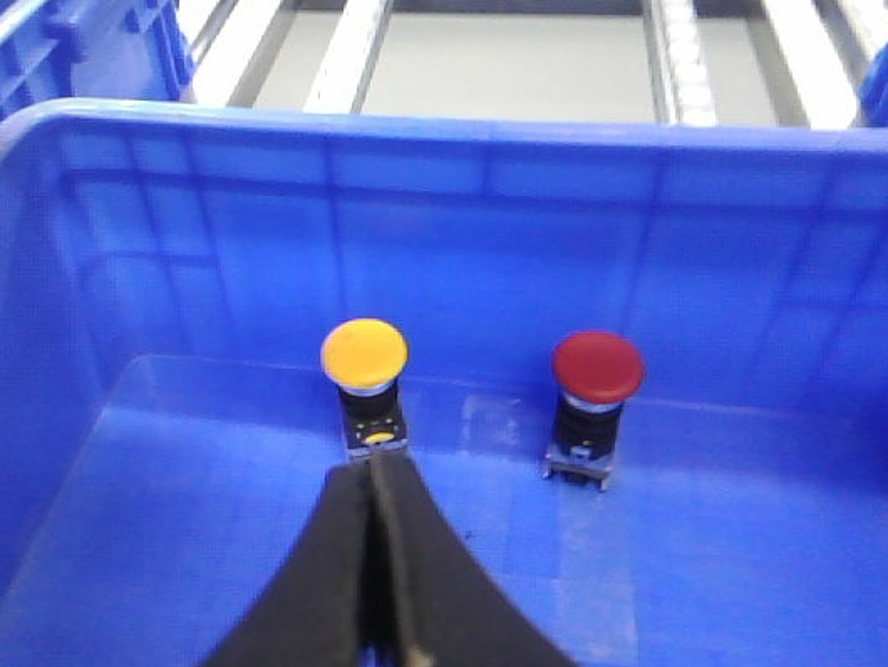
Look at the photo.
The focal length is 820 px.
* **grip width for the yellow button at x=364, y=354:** 0.036 m
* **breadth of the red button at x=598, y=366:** 0.037 m
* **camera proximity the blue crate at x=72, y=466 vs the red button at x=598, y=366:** the red button
